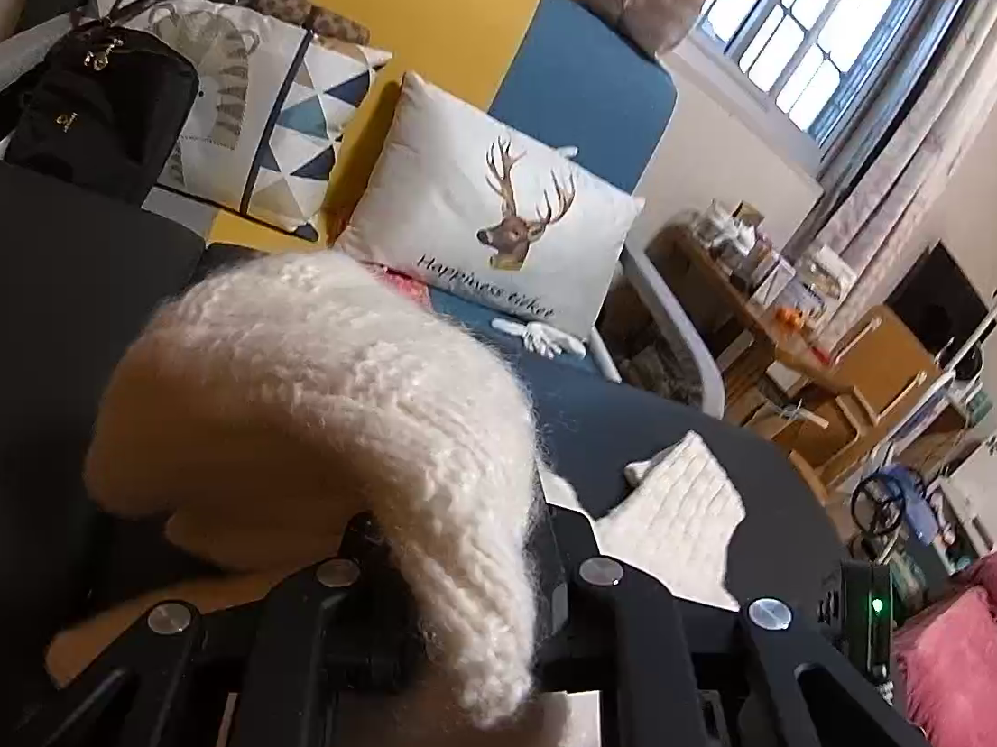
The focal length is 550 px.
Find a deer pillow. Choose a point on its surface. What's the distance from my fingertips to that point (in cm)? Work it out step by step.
Where the fingertips would meet: pixel (459, 464), depth ≈ 13.1 cm
Deer pillow: pixel (473, 207), depth ≈ 85.9 cm
Ahead = object depth - fingertip depth = 85.9 - 13.1 = 72.8 cm
Right of the fingertips ≈ 2.0 cm
Down from the fingertips ≈ -21.3 cm
Straight-line distance = sqrt(ahead^2 + right^2 + down^2) = sqrt(72.8^2 + 2.0^2 + (-21.3)^2) = 75.9 cm
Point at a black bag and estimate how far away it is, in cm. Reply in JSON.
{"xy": [97, 118], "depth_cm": 57.3}
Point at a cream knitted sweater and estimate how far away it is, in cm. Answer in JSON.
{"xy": [288, 399], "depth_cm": 9.3}
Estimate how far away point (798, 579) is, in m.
0.514
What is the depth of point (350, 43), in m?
0.738
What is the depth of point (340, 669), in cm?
6.8
